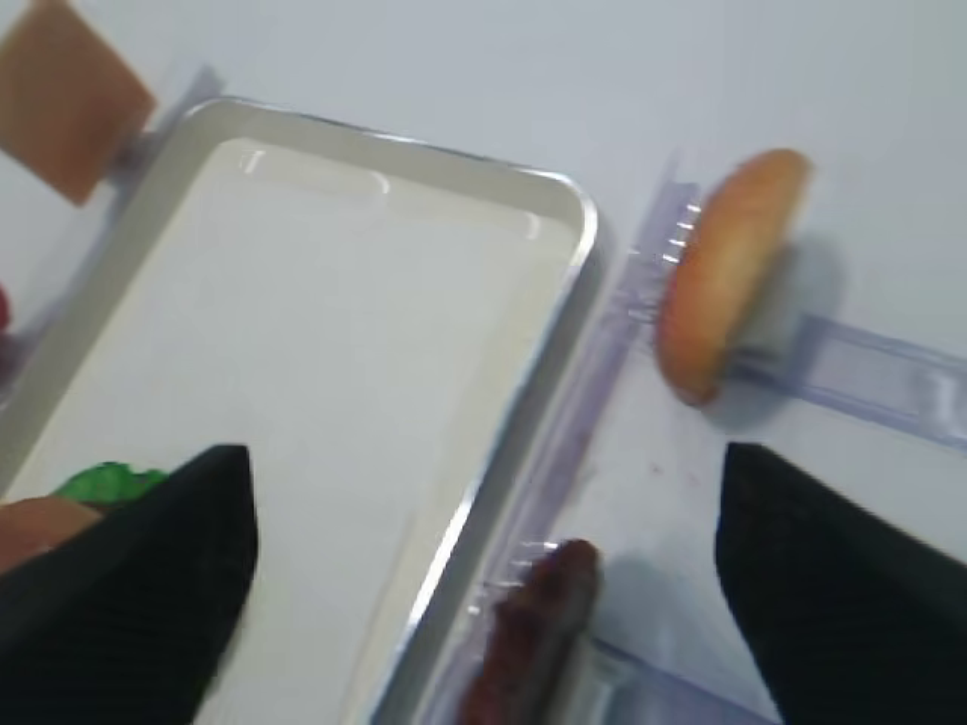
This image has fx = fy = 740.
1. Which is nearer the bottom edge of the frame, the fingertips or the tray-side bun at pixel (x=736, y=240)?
the fingertips
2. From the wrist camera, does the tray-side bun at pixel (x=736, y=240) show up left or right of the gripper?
right
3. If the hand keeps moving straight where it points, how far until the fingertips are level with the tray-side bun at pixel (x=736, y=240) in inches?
5 inches
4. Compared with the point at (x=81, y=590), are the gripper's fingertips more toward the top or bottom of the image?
top
